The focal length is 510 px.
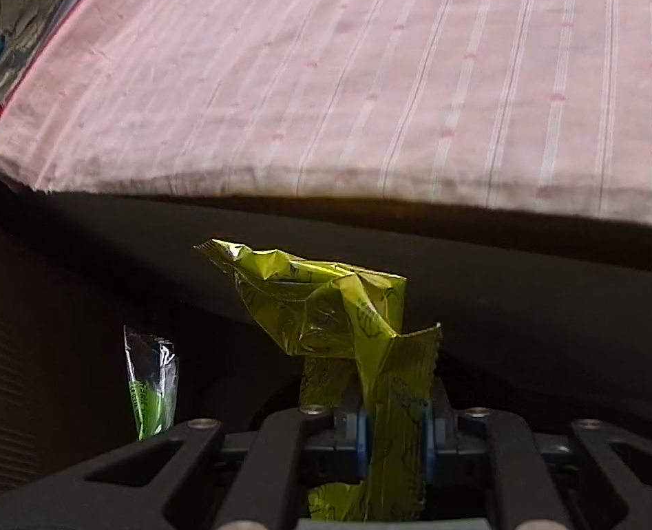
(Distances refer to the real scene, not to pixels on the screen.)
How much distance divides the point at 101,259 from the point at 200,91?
2.069ft

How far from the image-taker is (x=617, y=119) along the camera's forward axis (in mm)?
175

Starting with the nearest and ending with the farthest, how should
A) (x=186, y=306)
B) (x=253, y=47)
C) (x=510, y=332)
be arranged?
(x=253, y=47) < (x=510, y=332) < (x=186, y=306)

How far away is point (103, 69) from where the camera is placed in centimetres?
40.0

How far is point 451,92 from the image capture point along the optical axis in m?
0.22

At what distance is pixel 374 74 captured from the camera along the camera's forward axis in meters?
0.24

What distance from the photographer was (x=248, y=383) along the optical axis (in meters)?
0.98

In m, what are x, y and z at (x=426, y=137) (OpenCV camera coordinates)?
(0.042, -0.055, 0.213)

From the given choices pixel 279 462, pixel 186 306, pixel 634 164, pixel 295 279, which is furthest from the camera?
pixel 186 306

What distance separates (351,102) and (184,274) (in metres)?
0.60

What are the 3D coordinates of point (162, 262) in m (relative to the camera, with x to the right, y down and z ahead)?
(-0.252, -0.004, 0.765)

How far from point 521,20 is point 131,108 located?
268 millimetres

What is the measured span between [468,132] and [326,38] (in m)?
0.12

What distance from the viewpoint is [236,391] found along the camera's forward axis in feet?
3.24

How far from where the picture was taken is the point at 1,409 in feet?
2.03

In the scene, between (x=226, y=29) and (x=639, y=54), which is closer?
(x=639, y=54)

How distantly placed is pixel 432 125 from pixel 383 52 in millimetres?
62

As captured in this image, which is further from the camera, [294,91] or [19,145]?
[19,145]

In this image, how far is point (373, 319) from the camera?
4.67 inches

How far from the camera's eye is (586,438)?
0.08m

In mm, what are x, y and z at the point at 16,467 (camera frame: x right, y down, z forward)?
(-486, 304, 643)

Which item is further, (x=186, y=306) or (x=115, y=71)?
(x=186, y=306)

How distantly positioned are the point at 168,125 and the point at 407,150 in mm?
168
